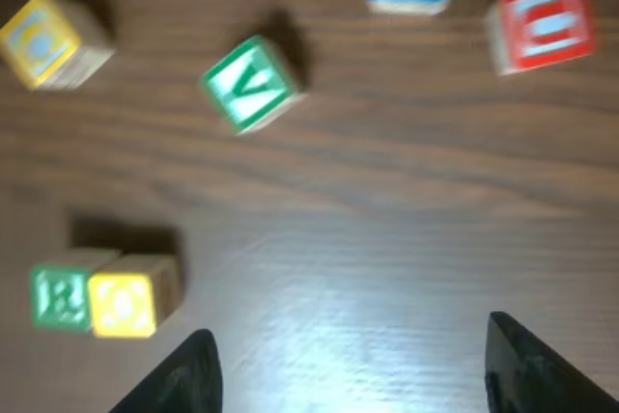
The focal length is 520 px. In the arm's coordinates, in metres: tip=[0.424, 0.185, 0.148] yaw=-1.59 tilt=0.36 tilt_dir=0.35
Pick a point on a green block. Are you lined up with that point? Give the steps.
Green block: at (249, 84)
Spot straight below the gripper: (382, 219)
Offset right in the picture ≈ -0.054 m
Offset up in the picture ≈ 0.061 m
Picture right, in the arm's axes = (cos(yaw), sin(yaw)) = (cos(-1.59), sin(-1.59)) = (-0.019, -1.000)
Picture up, in the arm's axes = (-sin(yaw), cos(yaw)) = (1.000, -0.019)
Move = offset right × picture right + offset up × picture up = -0.054 × (-0.019, -1.000) + 0.061 × (1.000, -0.019) = (0.062, 0.053) m
Target = tip + move = (0.424, 0.185) + (0.062, 0.053) = (0.486, 0.238) m
Distance to move = √(0.062² + 0.053²) = 0.082 m
Lined up (within 0.02 m)? 0.082 ≥ 0.02, so no
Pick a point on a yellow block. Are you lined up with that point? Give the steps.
Yellow block: at (37, 42)
Spot straight below the gripper: (382, 219)
Offset right in the picture ≈ -0.152 m
Offset up in the picture ≈ 0.080 m
Picture right, in the arm's axes = (cos(yaw), sin(yaw)) = (cos(-1.59), sin(-1.59)) = (-0.019, -1.000)
Picture up, in the arm's axes = (-sin(yaw), cos(yaw)) = (1.000, -0.019)
Move = offset right × picture right + offset up × picture up = -0.152 × (-0.019, -1.000) + 0.080 × (1.000, -0.019) = (0.083, 0.150) m
Target = tip + move = (0.424, 0.185) + (0.083, 0.150) = (0.507, 0.335) m
Distance to move = √(0.083² + 0.150²) = 0.171 m
Lined up (within 0.02 m)? 0.171 ≥ 0.02, so no
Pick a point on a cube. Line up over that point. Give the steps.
Cube: at (538, 21)
Spot straight below the gripper: (382, 219)
Offset right in the picture ≈ 0.060 m
Offset up in the picture ≈ 0.085 m
Picture right, in the arm's axes = (cos(yaw), sin(yaw)) = (cos(-1.59), sin(-1.59)) = (-0.019, -1.000)
Picture up, in the arm's axes = (-sin(yaw), cos(yaw)) = (1.000, -0.019)
Move = offset right × picture right + offset up × picture up = 0.060 × (-0.019, -1.000) + 0.085 × (1.000, -0.019) = (0.084, -0.062) m
Target = tip + move = (0.424, 0.185) + (0.084, -0.062) = (0.508, 0.123) m
Distance to move = √(0.084² + (-0.062)²) = 0.104 m
Lined up before moving (within 0.02 m)? 0.104 ≥ 0.02, so no
